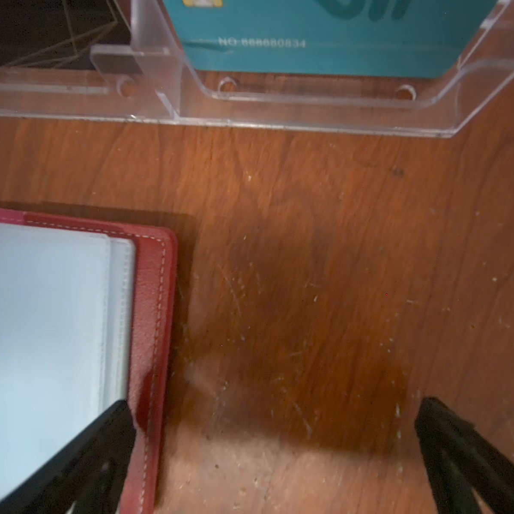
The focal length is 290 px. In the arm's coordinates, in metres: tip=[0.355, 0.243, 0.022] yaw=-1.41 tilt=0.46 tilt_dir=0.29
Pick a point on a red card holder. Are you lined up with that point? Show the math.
Red card holder: pixel (156, 243)
Going straight down, the gripper lands at: (274, 398)
Gap right in the image ~ -0.039 m
Gap up in the image ~ 0.053 m
Image right, in the arm's axes = (cos(yaw), sin(yaw)) = (cos(-1.41), sin(-1.41)) = (0.160, -0.987)
Image up, in the arm's axes = (-sin(yaw), cos(yaw)) = (0.987, 0.160)
Move = gap right * image right + gap up * image up = -0.039 * (0.160, -0.987) + 0.053 * (0.987, 0.160) = (0.046, 0.047) m
New position = tip + move = (0.355, 0.243) + (0.046, 0.047) = (0.401, 0.290) m
Length of the move = sqrt(0.046**2 + 0.047**2) = 0.066 m
Lined up (within 0.02 m)? 0.066 >= 0.02, so no
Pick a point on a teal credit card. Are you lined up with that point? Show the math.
Teal credit card: pixel (375, 38)
Going straight down, the gripper lands at: (274, 398)
Gap right in the image ~ 0.030 m
Gap up in the image ~ 0.106 m
Image right, in the arm's axes = (cos(yaw), sin(yaw)) = (cos(-1.41), sin(-1.41)) = (0.160, -0.987)
Image up, in the arm's axes = (-sin(yaw), cos(yaw)) = (0.987, 0.160)
Move = gap right * image right + gap up * image up = 0.030 * (0.160, -0.987) + 0.106 * (0.987, 0.160) = (0.109, -0.013) m
New position = tip + move = (0.355, 0.243) + (0.109, -0.013) = (0.464, 0.230) m
Length of the move = sqrt(0.109**2 + (-0.013)**2) = 0.110 m
Lined up (within 0.02 m)? 0.110 >= 0.02, so no
